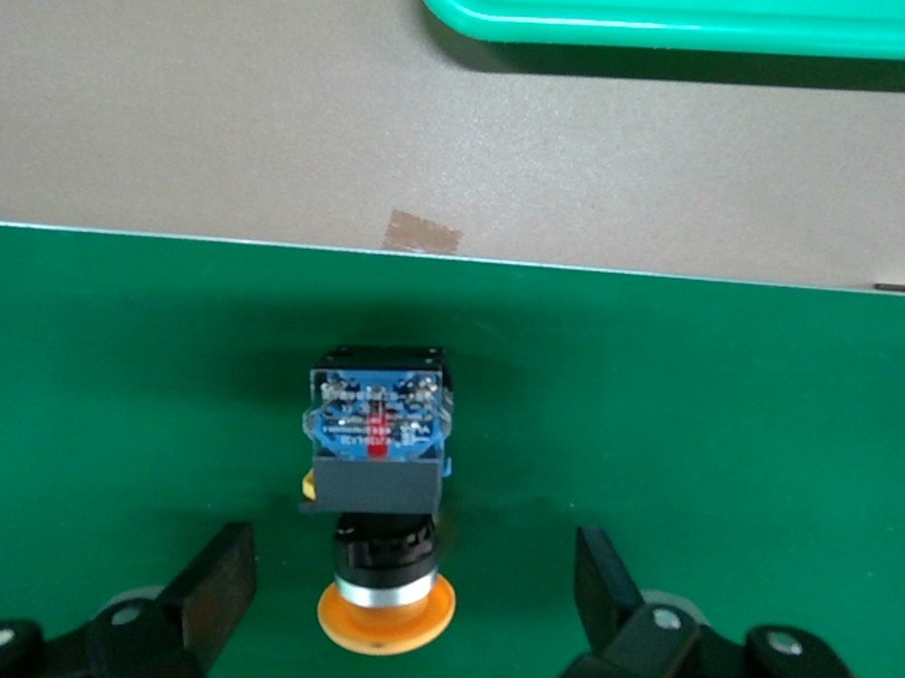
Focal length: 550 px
fingertip-to-yellow-capped button located at x=376, y=482 distance	0.04 metres
